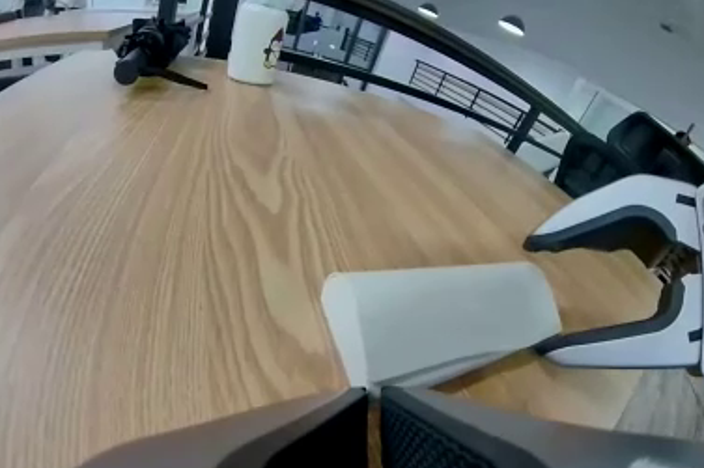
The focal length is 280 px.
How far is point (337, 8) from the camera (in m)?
0.656
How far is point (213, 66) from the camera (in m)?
0.462
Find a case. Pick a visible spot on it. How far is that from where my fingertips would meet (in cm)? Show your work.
Where the fingertips would meet: at (391, 375), depth ≈ 11.0 cm
Case: at (439, 319), depth ≈ 14.0 cm
Forward = object depth − fingertip depth = 14.0 − 11.0 = 3.0 cm
Right of the fingertips ≈ 2.7 cm
Down from the fingertips ≈ -1.5 cm
Distance = √(forward² + right² + down²) = √(3.0² + 2.7² + (-1.5)²) = 4.3 cm
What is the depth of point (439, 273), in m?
0.152
